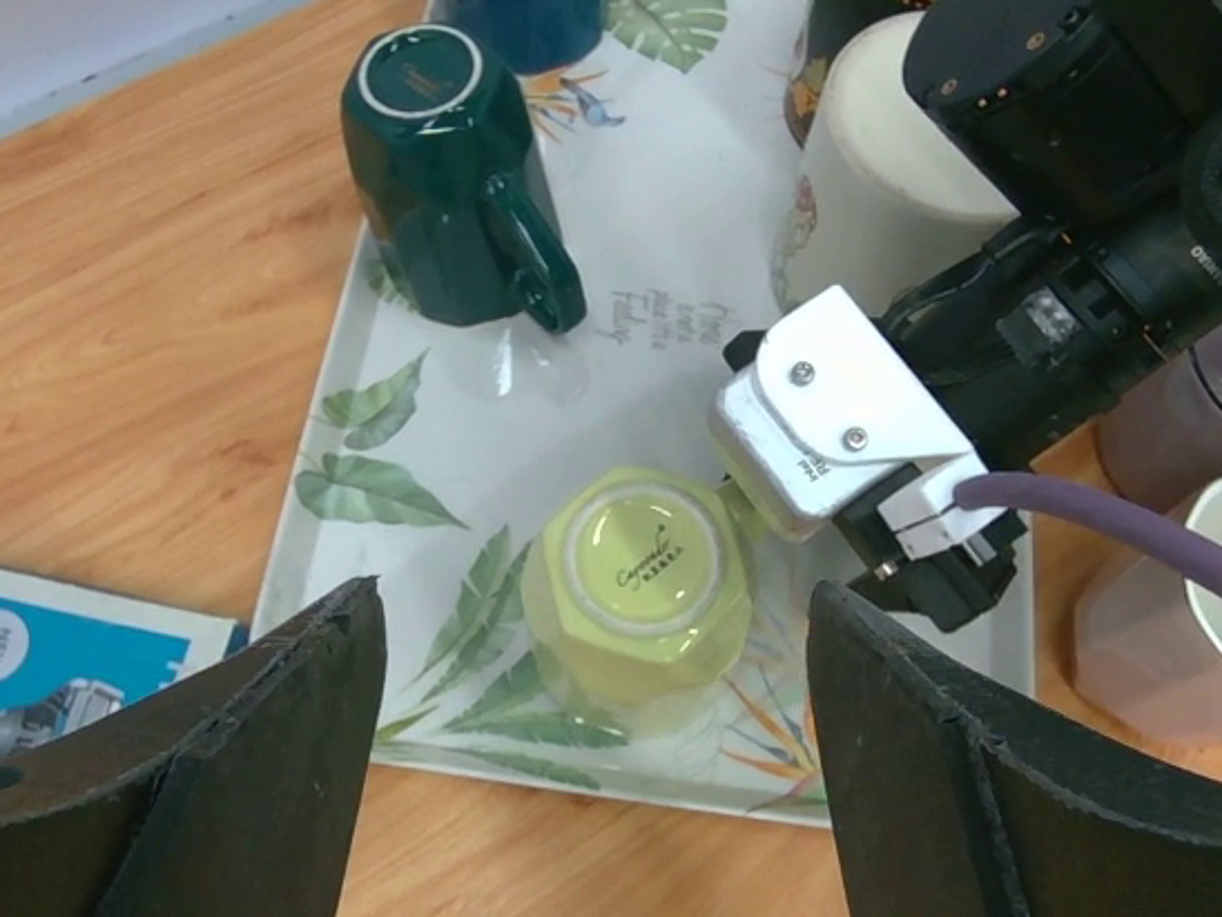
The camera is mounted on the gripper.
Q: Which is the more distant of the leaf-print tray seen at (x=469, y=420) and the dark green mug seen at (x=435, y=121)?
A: the leaf-print tray
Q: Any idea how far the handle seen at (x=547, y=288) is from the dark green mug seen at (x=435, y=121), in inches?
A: 3.1 in
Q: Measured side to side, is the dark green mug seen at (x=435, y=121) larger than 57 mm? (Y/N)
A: Y
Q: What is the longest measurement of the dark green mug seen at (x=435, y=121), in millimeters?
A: 123 mm
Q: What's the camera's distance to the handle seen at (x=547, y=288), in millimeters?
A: 393 mm
